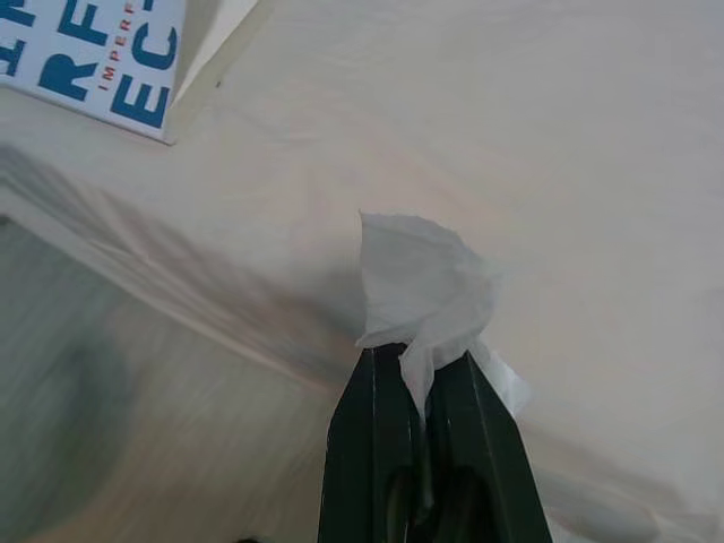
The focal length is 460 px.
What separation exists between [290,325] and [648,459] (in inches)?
6.22

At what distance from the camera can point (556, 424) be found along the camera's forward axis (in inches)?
6.64

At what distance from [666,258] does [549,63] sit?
0.120 meters

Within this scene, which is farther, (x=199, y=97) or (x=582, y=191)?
(x=199, y=97)

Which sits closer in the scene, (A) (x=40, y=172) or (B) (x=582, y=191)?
(B) (x=582, y=191)

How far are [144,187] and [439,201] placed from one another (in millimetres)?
162

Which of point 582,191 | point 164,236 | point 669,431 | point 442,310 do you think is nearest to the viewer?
point 442,310

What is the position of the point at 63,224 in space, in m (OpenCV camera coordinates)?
(-0.239, -0.030, 0.367)

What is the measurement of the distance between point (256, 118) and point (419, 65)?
0.097 m

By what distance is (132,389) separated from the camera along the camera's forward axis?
31.76 inches

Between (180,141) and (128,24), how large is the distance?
7.7cm

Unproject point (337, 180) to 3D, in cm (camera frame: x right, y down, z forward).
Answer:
(-1.2, -4.2, 23.2)

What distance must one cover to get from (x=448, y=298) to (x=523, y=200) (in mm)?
139

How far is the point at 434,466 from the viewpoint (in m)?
0.070

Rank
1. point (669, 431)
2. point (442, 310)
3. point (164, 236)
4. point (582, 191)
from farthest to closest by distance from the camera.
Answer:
point (164, 236) → point (582, 191) → point (669, 431) → point (442, 310)

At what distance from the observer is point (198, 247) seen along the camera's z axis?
0.793ft

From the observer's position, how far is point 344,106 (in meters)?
0.254

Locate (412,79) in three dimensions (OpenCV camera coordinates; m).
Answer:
(0.028, -0.102, 0.255)

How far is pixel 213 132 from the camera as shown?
0.261m

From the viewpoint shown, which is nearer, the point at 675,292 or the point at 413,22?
the point at 675,292

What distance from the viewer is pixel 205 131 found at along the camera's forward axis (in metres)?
0.262

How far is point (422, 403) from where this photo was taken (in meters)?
0.074

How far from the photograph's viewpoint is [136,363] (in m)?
0.818
